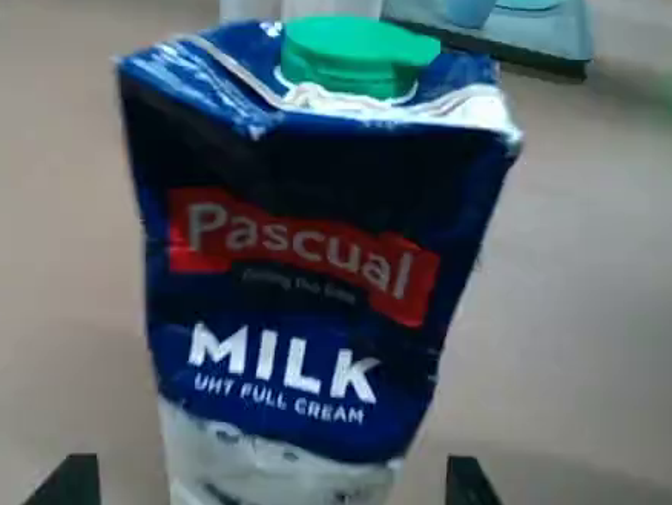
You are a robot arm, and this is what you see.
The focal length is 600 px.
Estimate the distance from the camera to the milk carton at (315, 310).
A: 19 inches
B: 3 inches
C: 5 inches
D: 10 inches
C
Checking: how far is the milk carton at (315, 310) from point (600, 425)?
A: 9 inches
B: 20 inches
A
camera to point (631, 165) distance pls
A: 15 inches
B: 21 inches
B
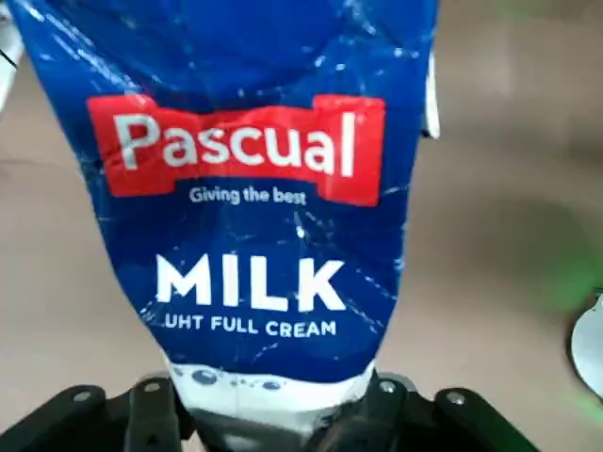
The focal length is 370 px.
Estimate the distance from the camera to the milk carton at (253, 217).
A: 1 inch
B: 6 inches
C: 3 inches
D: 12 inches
C
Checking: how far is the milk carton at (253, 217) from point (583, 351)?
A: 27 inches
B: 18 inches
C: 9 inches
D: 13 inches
A
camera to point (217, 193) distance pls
3 inches
